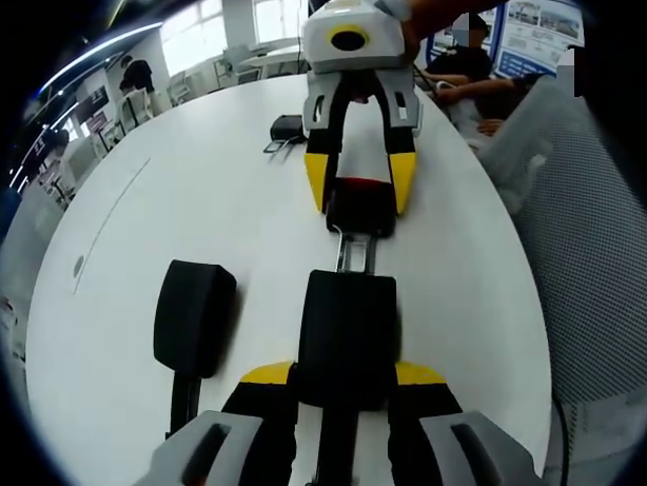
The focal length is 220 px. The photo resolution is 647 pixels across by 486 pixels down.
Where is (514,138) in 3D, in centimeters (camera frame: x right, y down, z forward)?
(23.7, -14.0, 18.1)

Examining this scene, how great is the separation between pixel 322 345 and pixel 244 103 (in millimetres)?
510

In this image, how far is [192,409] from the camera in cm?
9.8

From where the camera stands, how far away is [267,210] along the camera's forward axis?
0.642 ft

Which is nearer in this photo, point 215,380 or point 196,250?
point 215,380

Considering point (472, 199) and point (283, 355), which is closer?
point (283, 355)

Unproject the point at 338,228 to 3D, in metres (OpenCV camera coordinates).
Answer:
(0.011, -0.011, 0.161)

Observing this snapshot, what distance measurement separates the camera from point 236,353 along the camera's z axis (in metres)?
0.126

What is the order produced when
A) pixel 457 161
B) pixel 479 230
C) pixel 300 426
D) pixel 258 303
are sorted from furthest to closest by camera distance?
1. pixel 457 161
2. pixel 479 230
3. pixel 258 303
4. pixel 300 426

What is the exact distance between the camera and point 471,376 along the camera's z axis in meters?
0.101

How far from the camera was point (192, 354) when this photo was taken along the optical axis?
102 mm

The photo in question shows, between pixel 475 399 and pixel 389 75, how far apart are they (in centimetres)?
25.0

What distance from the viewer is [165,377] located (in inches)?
4.46

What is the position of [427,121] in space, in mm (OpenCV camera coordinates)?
(164, -202, 297)

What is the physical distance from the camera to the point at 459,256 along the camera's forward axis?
0.153 m

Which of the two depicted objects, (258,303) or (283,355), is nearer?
(283,355)

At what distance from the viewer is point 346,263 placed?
0.519ft

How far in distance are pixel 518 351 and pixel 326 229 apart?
0.601 feet

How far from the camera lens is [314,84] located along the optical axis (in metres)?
0.161

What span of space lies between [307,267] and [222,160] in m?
0.203

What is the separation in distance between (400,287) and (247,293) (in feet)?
0.355

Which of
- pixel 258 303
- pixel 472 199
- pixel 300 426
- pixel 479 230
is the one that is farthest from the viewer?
pixel 472 199

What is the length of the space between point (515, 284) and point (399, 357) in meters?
0.121
